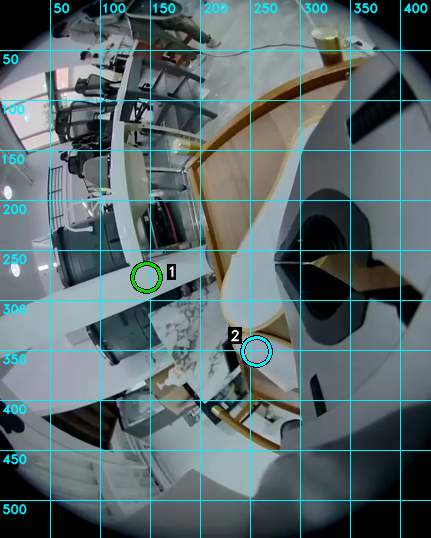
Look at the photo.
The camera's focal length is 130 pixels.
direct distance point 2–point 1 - 70.4 cm
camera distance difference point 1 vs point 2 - 49.7 cm
